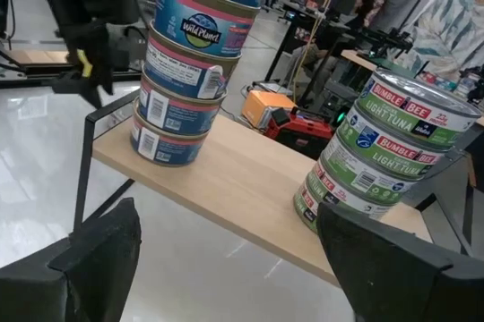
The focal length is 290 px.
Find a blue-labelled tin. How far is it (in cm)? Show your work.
Pixel: (207, 25)
Opposite edges: (156, 28), (249, 28)
Apparent size = 249 - 156 = 93 px
Actual size ≈ 7.6 cm
Distance = focal length * actual size / apparent size = 290 * 7.6 / 93 = 23.7 cm
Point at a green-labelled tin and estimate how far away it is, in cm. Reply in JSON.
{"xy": [422, 112], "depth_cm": 21.7}
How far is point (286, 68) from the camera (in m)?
3.426
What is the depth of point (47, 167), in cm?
45.4
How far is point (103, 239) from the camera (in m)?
0.074
